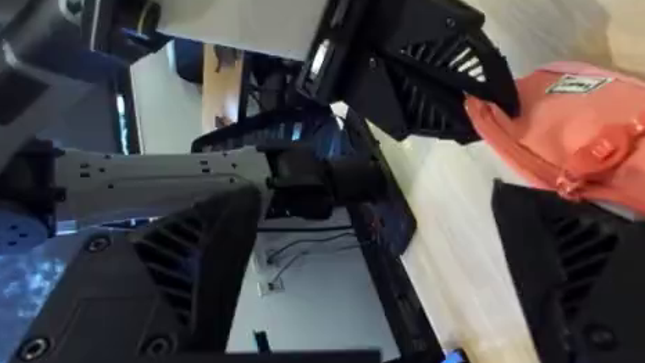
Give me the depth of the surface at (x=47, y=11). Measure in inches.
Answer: 11.3 in
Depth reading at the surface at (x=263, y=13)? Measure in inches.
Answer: 11.4 in
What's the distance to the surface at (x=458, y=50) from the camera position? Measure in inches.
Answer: 11.0 in
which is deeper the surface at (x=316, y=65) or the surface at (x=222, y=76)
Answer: the surface at (x=222, y=76)
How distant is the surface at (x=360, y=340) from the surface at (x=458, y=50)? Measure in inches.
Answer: 96.7 in
